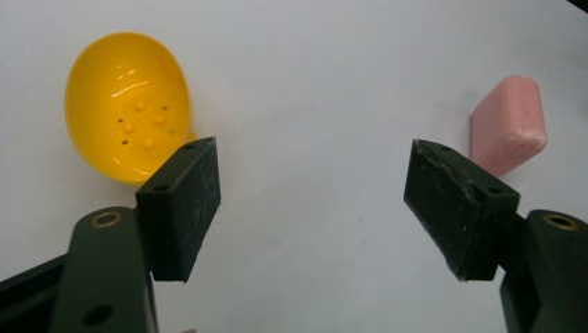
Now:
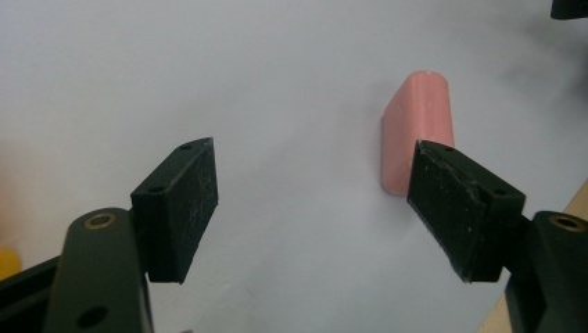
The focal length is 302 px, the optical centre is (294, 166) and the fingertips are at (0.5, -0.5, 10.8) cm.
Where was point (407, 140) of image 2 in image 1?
[501, 129]
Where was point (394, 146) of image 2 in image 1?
[487, 133]
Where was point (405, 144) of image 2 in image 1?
[500, 129]
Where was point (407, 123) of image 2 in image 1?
[501, 114]
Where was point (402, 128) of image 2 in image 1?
[497, 118]
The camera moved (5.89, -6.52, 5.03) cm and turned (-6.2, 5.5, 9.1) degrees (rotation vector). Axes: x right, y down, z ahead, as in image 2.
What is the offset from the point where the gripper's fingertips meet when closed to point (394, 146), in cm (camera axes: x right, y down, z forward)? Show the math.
Match in image 1: (487, 133)
Lens distortion: small
With the camera's turn undone = (487, 133) rotated by (6.2, -5.5, -9.1) degrees = (442, 75)
Parallax in y = 75 - 146 = -71 px
Pixels from centre = 75 - 166 = -91 px
Depth = (focal length · move down - pixels from centre · move ahead) / parallax = (302 · (-6.52) - (-91) · 5.03) / (-71) = (-1969.04 - (-457.73)) / (-71) = -1511.31 / (-71) = 21.3 cm
Right of the camera = (x - centre x) · depth / focal length = (394 - 294) · 21.3 / 302 = 7.1 cm
Down from the camera = (y - centre y) · depth / focal length = (146 - 166) · 21.3 / 302 = -1.4 cm
From the fingertips = (right, down, depth) - fingertips = (7.1, -1.4, 21.3) - (0.5, -0.5, 10.8) = (6.6, -0.9, 10.5) cm
Between the fingers? no
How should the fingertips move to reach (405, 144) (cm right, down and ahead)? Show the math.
Match in image 1: (500, 129)
Lens distortion: small
With the camera's turn undone = (500, 129) rotated by (6.2, -5.5, -9.1) degrees = (454, 69)
Parallax in y = 69 - 144 = -75 px
Pixels from centre = 69 - 166 = -97 px
Depth = (focal length · move down - pixels from centre · move ahead) / parallax = (302 · (-6.52) - (-97) · 5.03) / (-75) = (-1969.04 - (-487.91)) / (-75) = -1481.13 / (-75) = 19.7 cm
Right of the camera = (x - centre x) · depth / focal length = (405 - 294) · 19.7 / 302 = 7.2 cm
Down from the camera = (y - centre y) · depth / focal length = (144 - 166) · 19.7 / 302 = -1.4 cm
From the fingertips = (right, down, depth) - fingertips = (7.2, -1.4, 19.7) - (0.5, -0.5, 10.8) = (6.7, -0.9, 8.9) cm
Between the fingers? no
